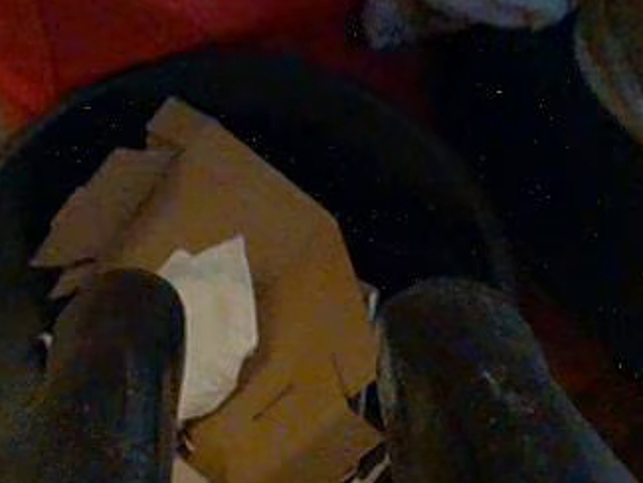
<question>Which is the more distant of pixel x=539, y=414 and pixel x=202, y=185? Answer in JSON.</question>
<answer>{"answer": "pixel x=202, y=185"}</answer>
<question>Which is closer: pixel x=30, y=448, pixel x=327, y=252? Answer in JSON.</question>
<answer>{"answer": "pixel x=30, y=448"}</answer>
<question>Say the depth of pixel x=370, y=159. Give it in millimeters. Answer in JSON.</question>
<answer>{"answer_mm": 485}</answer>
<question>How far does pixel x=268, y=412 lie from the point of view of this shot in millimeters? Answer in JSON.</question>
<answer>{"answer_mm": 468}</answer>
<question>Find the real distance, not the image one, between pixel x=202, y=185 and pixel x=268, y=412. Give it in millimeters. Answer in JSON.</question>
<answer>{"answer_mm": 145}</answer>
